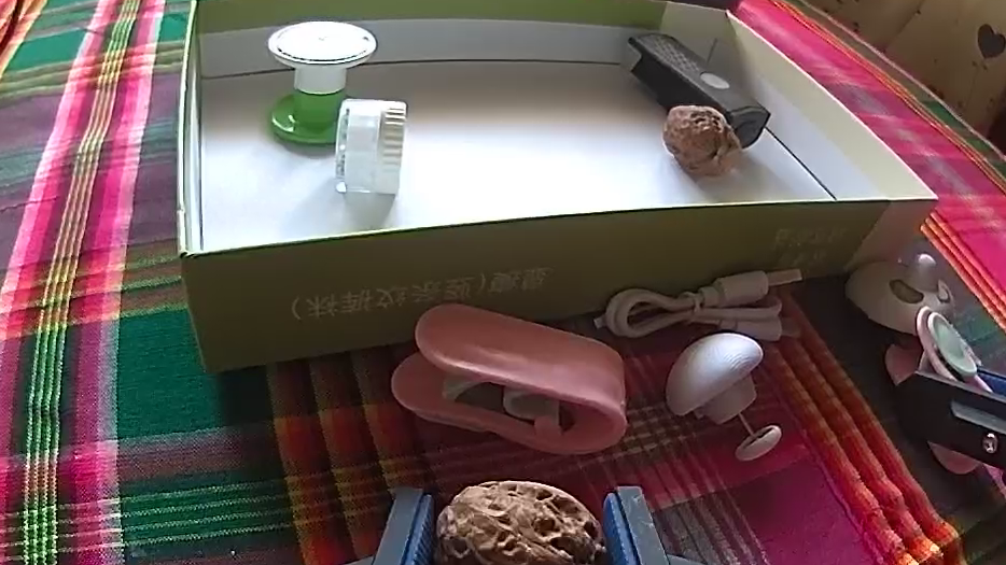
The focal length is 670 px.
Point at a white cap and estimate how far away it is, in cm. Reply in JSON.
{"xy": [371, 144], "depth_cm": 17.0}
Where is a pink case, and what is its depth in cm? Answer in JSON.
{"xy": [517, 386], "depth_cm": 12.8}
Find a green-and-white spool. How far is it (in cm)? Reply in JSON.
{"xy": [318, 81], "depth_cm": 18.8}
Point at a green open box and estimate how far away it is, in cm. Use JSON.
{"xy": [517, 276], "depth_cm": 14.9}
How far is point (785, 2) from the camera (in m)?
0.486
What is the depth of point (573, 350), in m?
0.139
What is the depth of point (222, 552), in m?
0.116
